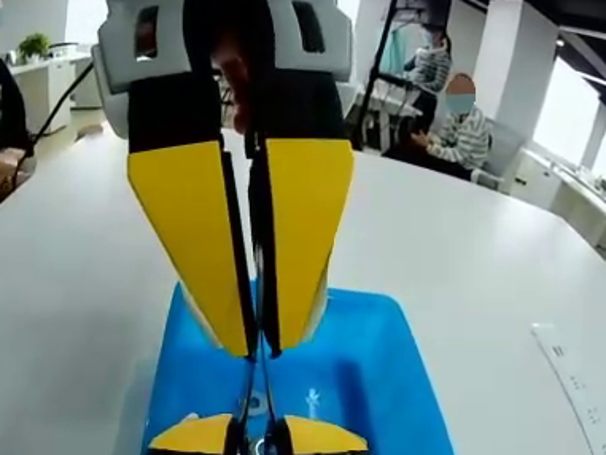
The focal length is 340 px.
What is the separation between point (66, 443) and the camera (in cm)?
10.7

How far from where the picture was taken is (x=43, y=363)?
0.139m

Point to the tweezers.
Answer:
(269, 390)

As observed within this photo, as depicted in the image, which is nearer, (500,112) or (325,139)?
(325,139)

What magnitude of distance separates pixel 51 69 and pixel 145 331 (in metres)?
3.287

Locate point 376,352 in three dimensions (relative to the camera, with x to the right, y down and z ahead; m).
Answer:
(0.044, 0.071, 0.184)

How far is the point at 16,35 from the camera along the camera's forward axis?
97.75 inches

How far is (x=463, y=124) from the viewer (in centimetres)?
180.6

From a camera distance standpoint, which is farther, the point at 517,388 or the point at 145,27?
the point at 517,388

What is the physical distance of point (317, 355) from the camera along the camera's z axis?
0.638ft

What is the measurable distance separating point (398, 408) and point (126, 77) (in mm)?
177

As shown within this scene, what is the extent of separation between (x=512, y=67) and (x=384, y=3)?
5.647 ft

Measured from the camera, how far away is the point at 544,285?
378 millimetres

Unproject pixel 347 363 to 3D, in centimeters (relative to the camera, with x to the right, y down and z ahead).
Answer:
(2.9, 8.3, 19.5)

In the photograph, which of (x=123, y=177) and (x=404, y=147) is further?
(x=404, y=147)

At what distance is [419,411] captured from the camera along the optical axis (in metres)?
0.133

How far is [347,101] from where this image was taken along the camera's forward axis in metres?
0.091

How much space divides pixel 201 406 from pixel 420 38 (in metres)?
1.900
